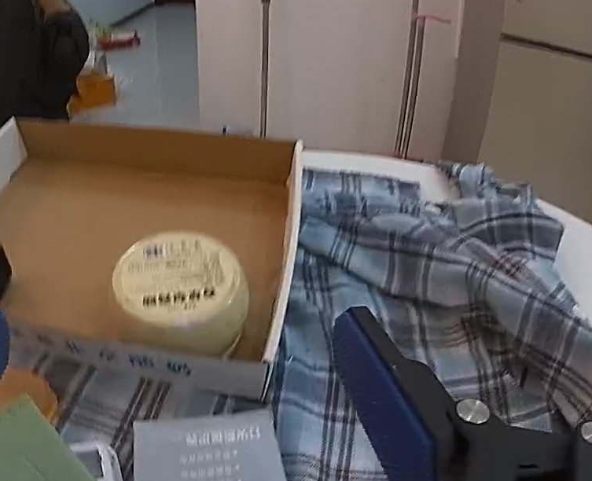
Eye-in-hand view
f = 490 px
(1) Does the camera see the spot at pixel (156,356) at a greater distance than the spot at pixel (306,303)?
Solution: Nope
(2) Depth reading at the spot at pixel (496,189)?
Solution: 39.0 centimetres
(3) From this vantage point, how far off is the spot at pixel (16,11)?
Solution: 113.8 centimetres
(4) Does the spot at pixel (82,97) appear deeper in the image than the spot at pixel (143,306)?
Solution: Yep
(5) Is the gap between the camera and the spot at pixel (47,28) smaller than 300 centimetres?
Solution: Yep
